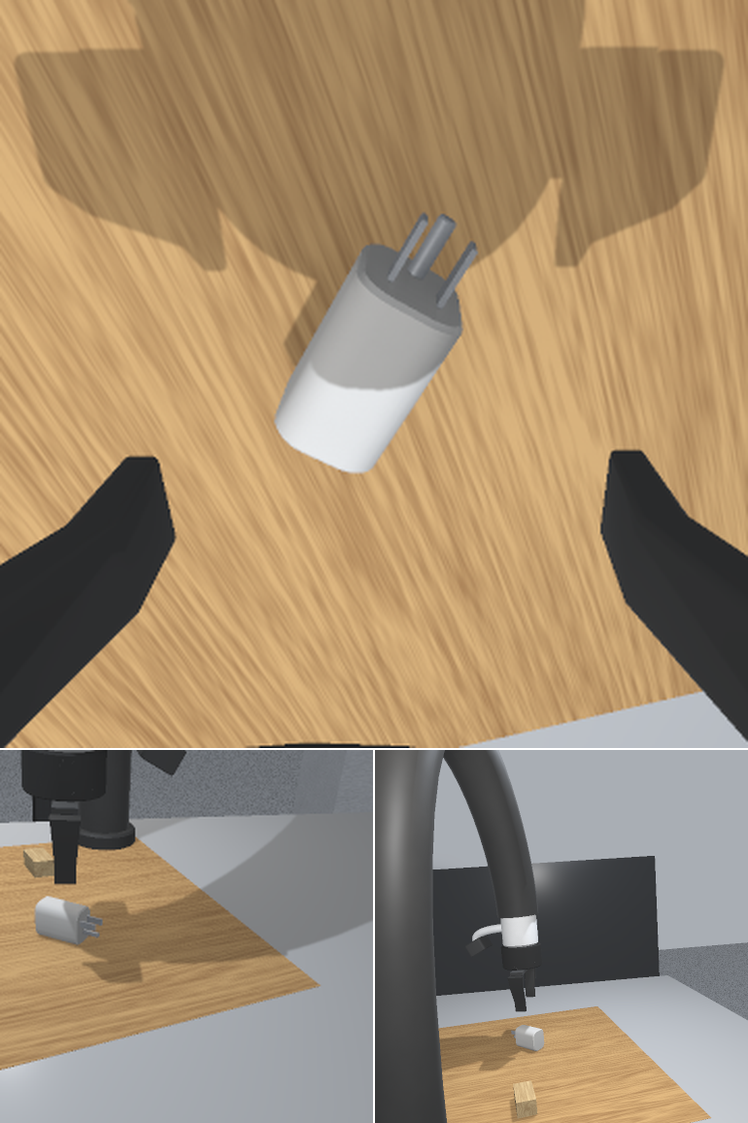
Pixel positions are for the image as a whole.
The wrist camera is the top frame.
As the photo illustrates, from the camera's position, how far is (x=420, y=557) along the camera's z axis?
22.3 centimetres

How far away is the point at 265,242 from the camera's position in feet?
0.58

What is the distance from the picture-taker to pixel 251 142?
0.549 feet

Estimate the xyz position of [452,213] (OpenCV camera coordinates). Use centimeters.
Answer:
(2.0, -4.0, 17.1)

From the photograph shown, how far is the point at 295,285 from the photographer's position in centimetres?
18.3

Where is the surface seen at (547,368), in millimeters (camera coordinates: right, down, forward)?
(49, -1, 189)

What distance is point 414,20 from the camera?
0.500 ft

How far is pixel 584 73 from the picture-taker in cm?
15.4

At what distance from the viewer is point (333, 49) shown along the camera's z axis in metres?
0.16

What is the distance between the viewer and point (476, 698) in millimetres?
253

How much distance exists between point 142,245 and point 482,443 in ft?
0.35
